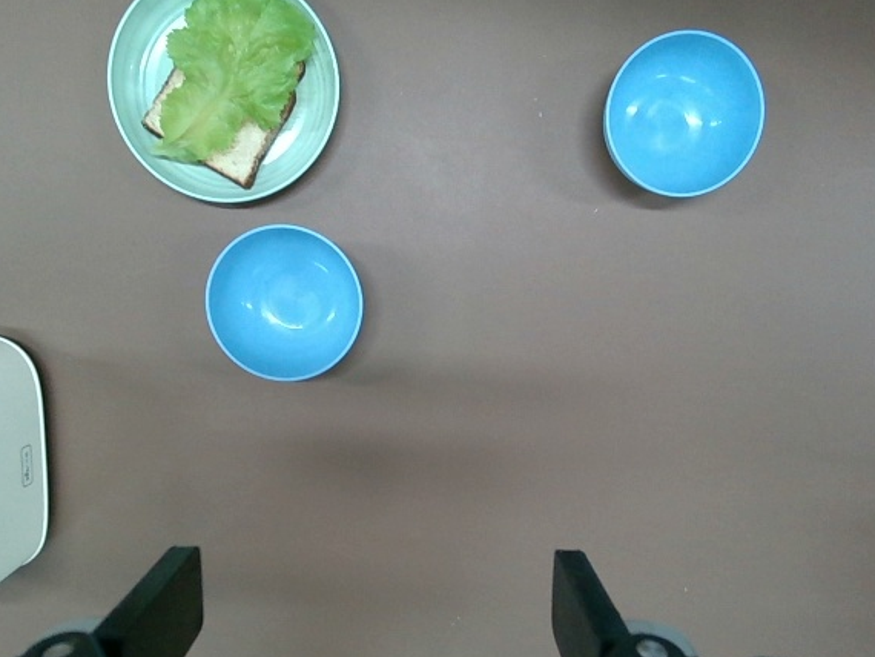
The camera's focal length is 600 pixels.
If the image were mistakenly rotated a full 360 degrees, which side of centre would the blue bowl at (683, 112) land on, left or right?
Right.
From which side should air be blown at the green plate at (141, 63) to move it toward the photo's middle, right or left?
Left.
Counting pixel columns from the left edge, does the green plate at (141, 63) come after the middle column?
No.
